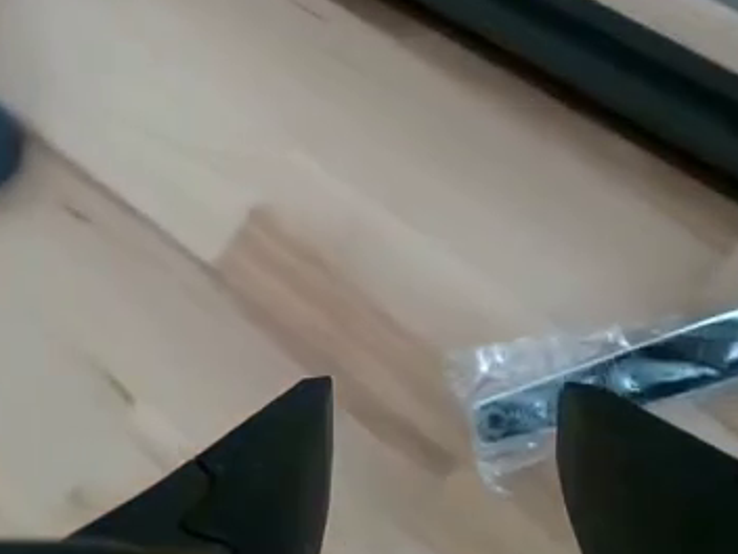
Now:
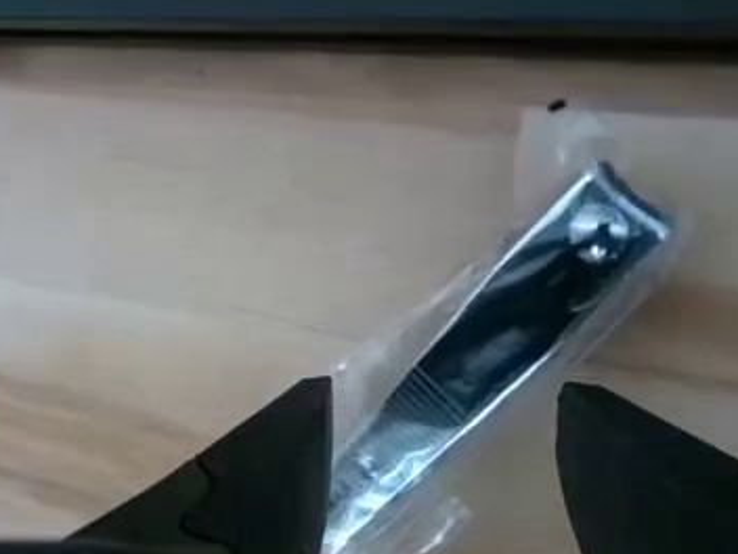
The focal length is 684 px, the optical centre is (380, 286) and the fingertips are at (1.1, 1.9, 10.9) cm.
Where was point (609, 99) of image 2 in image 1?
out of view
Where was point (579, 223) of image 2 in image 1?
out of view
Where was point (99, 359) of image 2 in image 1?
[360, 248]
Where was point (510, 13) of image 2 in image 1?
out of view
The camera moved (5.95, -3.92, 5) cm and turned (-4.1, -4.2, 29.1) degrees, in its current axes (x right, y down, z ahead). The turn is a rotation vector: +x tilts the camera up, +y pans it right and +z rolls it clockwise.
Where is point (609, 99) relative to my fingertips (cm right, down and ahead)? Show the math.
In image 1: out of view, so can't triangulate
Depth ≈ 10.8 cm
Right of the camera = (x − centre x) × depth ÷ focal length = (609 − 380) × 10.8 ÷ 684 = 3.6 cm
Down from the camera = (y − centre y) × depth ÷ focal length = (99 − 286) × 10.8 ÷ 684 = -3.0 cm
Offset = (right, down, depth) − fingertips = (3.6, -3.0, 10.8) − (1.1, 1.9, 10.9) = (2.5, -4.9, -0.1) cm
Between the fingers? no
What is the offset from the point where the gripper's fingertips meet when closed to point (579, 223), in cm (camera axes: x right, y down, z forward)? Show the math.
In image 1: out of view, so can't triangulate
Depth ≈ 10.4 cm
Right of the camera = (x − centre x) × depth ÷ focal length = (579 − 380) × 10.4 ÷ 684 = 3.0 cm
Down from the camera = (y − centre y) × depth ÷ focal length = (223 − 286) × 10.4 ÷ 684 = -1.0 cm
Offset = (right, down, depth) − fingertips = (3.0, -1.0, 10.4) − (1.1, 1.9, 10.9) = (1.9, -2.9, -0.5) cm
Between the fingers? no
